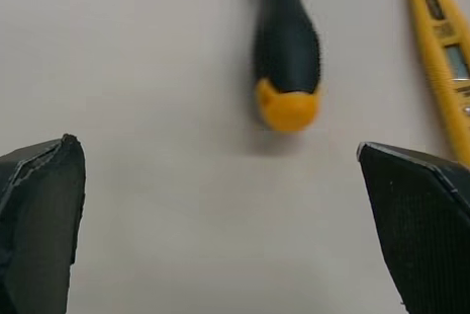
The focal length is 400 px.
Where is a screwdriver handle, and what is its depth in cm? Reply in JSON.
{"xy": [286, 45], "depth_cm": 15.7}
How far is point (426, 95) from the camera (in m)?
0.158
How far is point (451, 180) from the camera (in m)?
0.067
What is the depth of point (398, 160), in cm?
8.0
